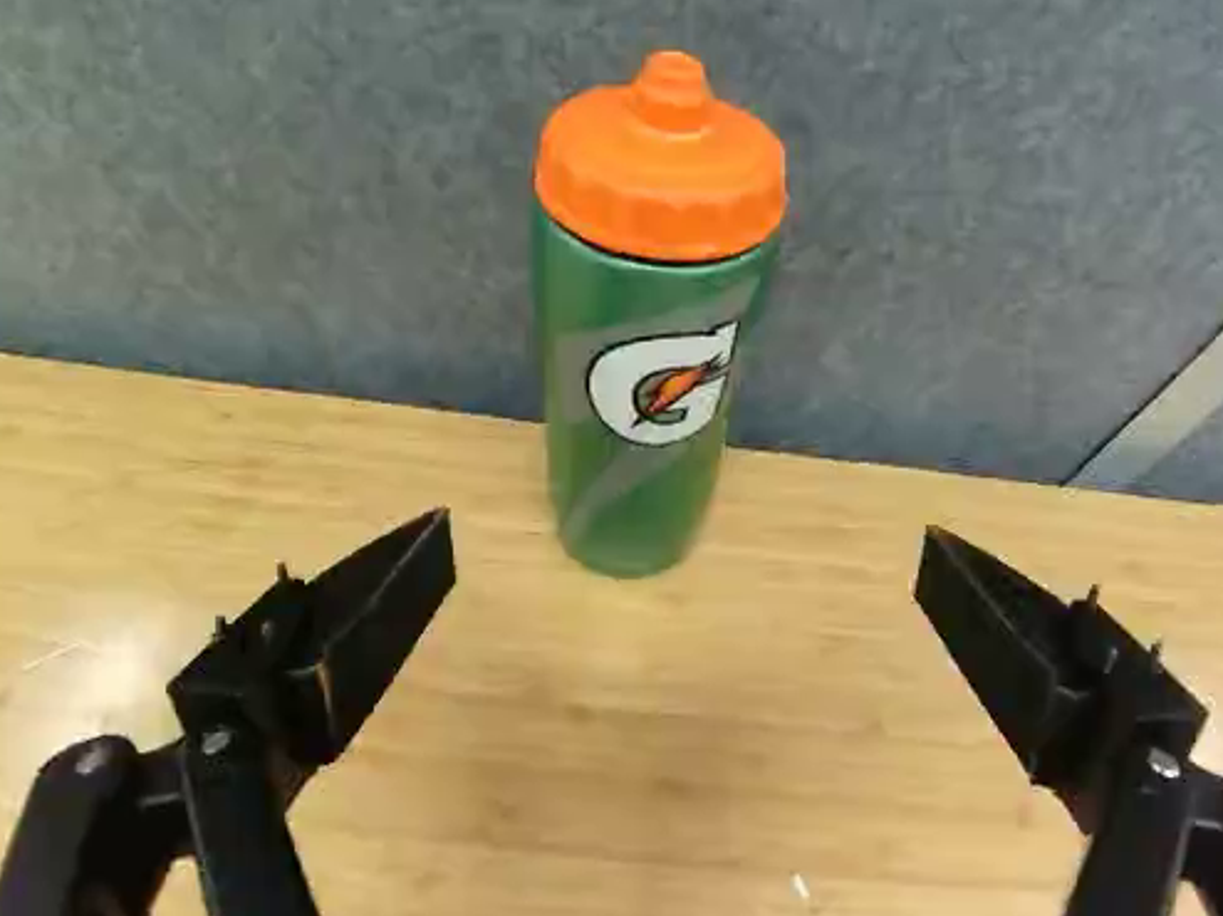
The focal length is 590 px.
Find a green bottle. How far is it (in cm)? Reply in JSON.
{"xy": [657, 179], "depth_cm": 14.3}
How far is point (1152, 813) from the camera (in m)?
0.095
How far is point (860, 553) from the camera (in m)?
0.312
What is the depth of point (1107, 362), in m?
0.322
